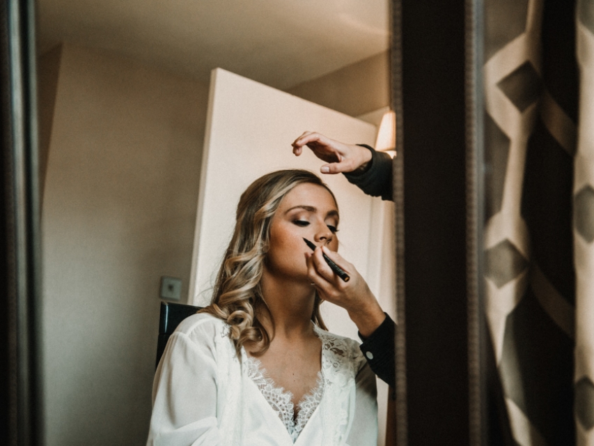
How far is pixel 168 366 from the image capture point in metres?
0.65

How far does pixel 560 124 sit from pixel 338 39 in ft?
2.47

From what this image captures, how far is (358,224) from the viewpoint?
801 millimetres

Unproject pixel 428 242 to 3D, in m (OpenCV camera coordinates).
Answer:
(0.10, 0.01, 0.37)

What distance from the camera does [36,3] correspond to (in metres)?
0.55

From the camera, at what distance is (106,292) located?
81 centimetres

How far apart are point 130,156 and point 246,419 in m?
0.50

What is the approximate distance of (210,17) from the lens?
985mm

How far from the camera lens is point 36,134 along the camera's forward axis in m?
0.55

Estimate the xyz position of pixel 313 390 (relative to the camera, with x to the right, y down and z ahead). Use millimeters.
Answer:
(22, 232, 661)

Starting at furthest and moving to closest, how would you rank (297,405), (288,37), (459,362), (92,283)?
(288,37) → (92,283) → (297,405) → (459,362)

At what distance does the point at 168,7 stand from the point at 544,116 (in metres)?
0.76

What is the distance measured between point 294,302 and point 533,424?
419 millimetres

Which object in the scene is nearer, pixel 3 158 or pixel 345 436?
pixel 3 158

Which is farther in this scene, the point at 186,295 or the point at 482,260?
the point at 186,295

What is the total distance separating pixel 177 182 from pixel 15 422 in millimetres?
594

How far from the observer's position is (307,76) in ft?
3.50

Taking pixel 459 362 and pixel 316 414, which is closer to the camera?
pixel 459 362

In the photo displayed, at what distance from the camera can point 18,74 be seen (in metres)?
0.54

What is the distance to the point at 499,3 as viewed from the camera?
0.39 meters

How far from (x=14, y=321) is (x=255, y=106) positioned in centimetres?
70

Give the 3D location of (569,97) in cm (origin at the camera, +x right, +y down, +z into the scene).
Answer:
(22, -10, 38)

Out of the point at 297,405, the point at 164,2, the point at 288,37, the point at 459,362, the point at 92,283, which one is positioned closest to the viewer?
the point at 459,362
